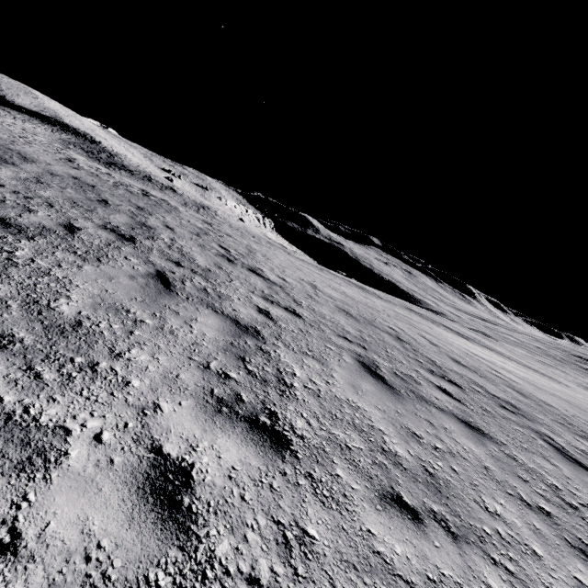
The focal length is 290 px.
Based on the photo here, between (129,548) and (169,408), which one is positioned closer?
(129,548)

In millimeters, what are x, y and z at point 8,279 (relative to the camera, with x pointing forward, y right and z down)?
(3316, -3218, -161)

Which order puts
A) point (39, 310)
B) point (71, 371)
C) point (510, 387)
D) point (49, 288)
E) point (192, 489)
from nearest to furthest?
1. point (192, 489)
2. point (71, 371)
3. point (39, 310)
4. point (49, 288)
5. point (510, 387)

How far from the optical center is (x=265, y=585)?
5.28 feet

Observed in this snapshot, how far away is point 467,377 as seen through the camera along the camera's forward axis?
26.5 feet

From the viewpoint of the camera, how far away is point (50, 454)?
5.84 ft

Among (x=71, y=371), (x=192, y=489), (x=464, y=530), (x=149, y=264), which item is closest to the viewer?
(x=192, y=489)

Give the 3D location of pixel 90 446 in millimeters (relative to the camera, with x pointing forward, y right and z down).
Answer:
(1936, -1340, 1001)

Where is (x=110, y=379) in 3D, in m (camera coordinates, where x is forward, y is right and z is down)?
(2.58, -1.61, 0.75)

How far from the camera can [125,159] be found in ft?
256

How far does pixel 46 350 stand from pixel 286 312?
175 inches

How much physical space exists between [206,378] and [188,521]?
1495mm

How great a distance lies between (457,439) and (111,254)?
647 cm

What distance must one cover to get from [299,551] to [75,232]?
628cm

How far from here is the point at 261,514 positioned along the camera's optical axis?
1.99 meters

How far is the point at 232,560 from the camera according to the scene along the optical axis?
1.66m

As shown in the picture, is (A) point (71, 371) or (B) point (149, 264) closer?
(A) point (71, 371)

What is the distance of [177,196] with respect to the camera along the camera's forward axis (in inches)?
2425

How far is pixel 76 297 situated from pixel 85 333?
0.84m

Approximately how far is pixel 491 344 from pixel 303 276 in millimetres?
53050

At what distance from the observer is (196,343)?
373 centimetres

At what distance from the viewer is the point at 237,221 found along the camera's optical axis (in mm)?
70500

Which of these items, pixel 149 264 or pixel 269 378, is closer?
pixel 269 378
